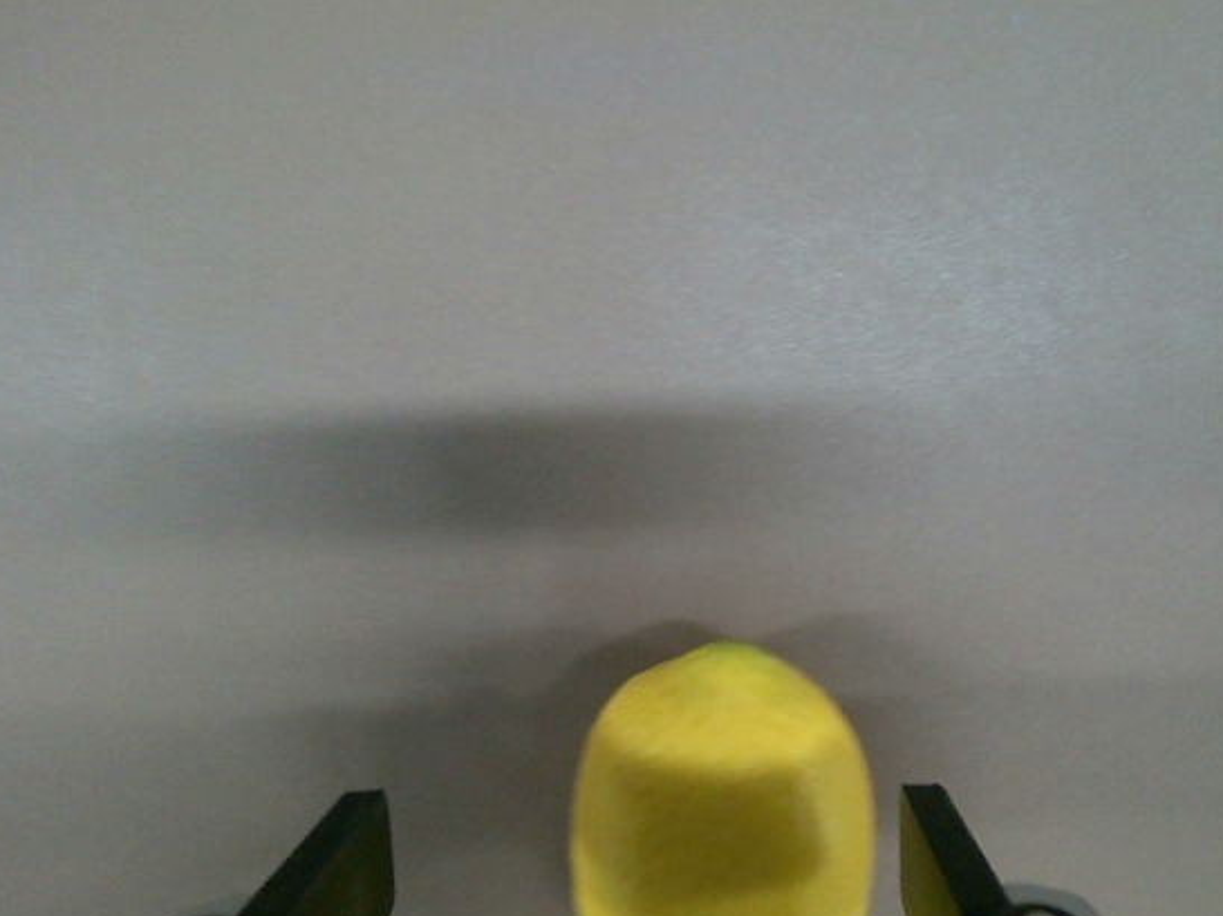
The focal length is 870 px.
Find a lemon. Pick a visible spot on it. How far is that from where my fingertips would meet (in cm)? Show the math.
Where the fingertips would meet: at (647, 800), depth ≈ 16.4 cm
Lemon: at (722, 827), depth ≈ 16.4 cm
Forward = object depth - fingertip depth = 16.4 - 16.4 = 0.0 cm
Right of the fingertips ≈ 1.4 cm
Down from the fingertips ≈ 0.5 cm
Distance = √(forward² + right² + down²) = √(0.0² + 1.4² + 0.5²) = 1.5 cm
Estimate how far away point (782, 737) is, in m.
0.170
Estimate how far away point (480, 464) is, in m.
0.207
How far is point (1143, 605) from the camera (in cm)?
20.7
